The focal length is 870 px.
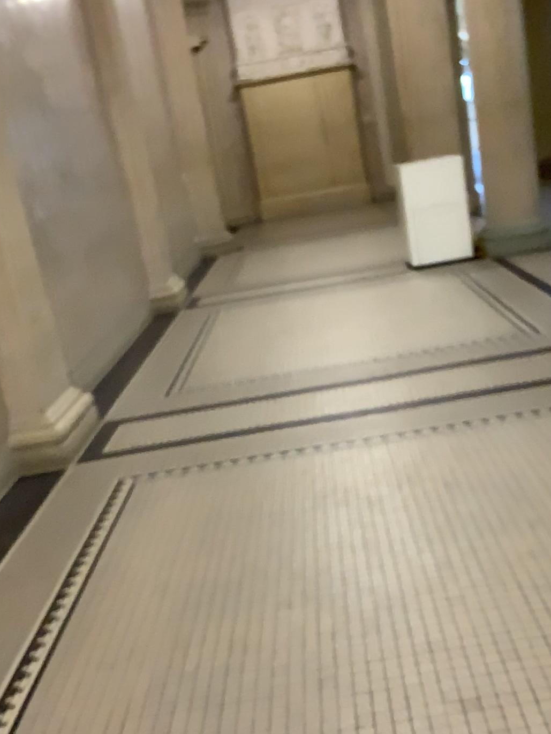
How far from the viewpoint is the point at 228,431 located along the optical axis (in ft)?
14.8

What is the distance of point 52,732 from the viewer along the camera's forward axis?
7.67 feet

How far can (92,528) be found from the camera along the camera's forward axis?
3655 millimetres

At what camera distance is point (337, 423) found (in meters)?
4.36

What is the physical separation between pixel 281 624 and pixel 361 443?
1514mm

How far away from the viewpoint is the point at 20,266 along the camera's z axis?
4531mm

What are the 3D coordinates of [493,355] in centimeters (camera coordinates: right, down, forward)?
(125, -7, 492)

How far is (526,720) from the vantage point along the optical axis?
79.5 inches

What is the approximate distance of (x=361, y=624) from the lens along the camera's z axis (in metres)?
2.56

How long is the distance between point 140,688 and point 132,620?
400mm

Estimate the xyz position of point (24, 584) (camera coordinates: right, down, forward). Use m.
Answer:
(-0.93, 0.81, 3.26)

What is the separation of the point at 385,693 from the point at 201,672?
559 mm

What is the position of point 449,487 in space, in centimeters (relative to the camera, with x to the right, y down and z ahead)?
(68, 47, 338)

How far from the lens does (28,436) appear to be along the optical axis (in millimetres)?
4535

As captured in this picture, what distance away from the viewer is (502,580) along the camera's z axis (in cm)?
264
